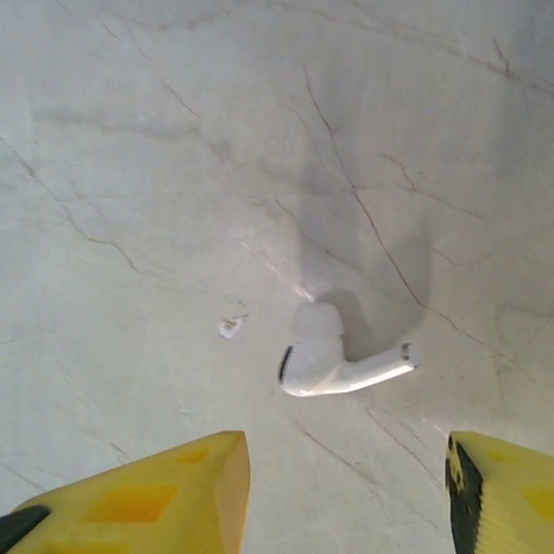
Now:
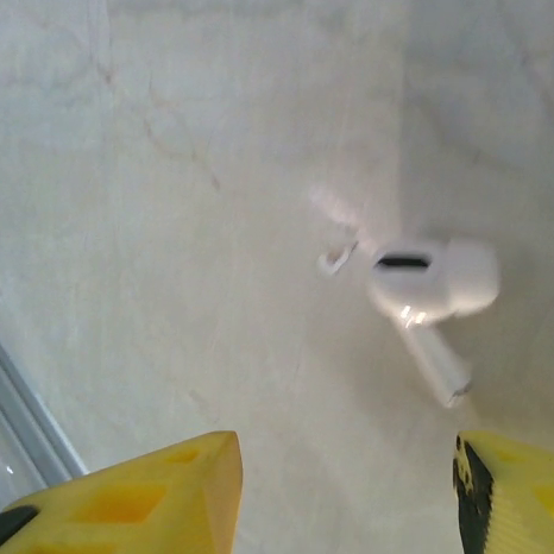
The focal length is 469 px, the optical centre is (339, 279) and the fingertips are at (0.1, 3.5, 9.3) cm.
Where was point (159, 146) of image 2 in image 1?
[80, 232]
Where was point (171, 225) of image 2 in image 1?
[91, 298]
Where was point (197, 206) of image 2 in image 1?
[115, 282]
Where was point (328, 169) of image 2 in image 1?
[223, 257]
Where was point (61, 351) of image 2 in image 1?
out of view
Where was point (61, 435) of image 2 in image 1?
out of view
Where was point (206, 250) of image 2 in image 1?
[123, 319]
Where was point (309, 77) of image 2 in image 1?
[205, 188]
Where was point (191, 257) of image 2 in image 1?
[110, 325]
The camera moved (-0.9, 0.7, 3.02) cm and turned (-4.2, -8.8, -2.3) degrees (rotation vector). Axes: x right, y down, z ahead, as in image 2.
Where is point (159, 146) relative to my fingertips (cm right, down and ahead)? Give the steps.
In image 1: (80, 232)
Lens distortion: small
Corrected for the turn = (80, 232) rotated by (4.2, 8.8, 2.3) degrees = (168, 193)
Parallax in y = 193 - 146 = 47 px
Pixels from centre = 193 - 279 = -86 px
Depth = (focal length × move down - pixels from centre × move ahead) / parallax = (469 × 0.7 - (-86) × 3.02) / 47 = (328.3 - (-259.72)) / 47 = 588.02 / 47 = 12.5 cm
Right of the camera = (x - centre x) × depth / focal length = (159 - 339) × 12.5 / 469 = -4.8 cm
Down from the camera = (y - centre y) × depth / focal length = (146 - 279) × 12.5 / 469 = -3.5 cm
From the fingertips = (right, down, depth) - fingertips = (-4.8, -3.5, 12.5) - (0.1, 3.5, 9.3) = (-4.9, -7.0, 3.2) cm
Is that point where the fingertips would close? no
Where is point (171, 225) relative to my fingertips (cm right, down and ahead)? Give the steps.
In image 1: (91, 298)
Lens distortion: small
Corrected for the turn = (91, 298) rotated by (4.2, 8.8, 2.3) degrees = (177, 255)
Parallax in y = 255 - 225 = 30 px
Pixels from centre = 255 - 279 = -24 px
Depth = (focal length × move down - pixels from centre × move ahead) / parallax = (469 × 0.7 - (-24) × 3.02) / 30 = (328.3 - (-72.48)) / 30 = 400.78 / 30 = 13.4 cm
Right of the camera = (x - centre x) × depth / focal length = (171 - 339) × 13.4 / 469 = -4.8 cm
Down from the camera = (y - centre y) × depth / focal length = (225 - 279) × 13.4 / 469 = -1.5 cm
From the fingertips = (right, down, depth) - fingertips = (-4.8, -1.5, 13.4) - (0.1, 3.5, 9.3) = (-4.9, -5.0, 4.1) cm
Is that point where the fingertips would close? no
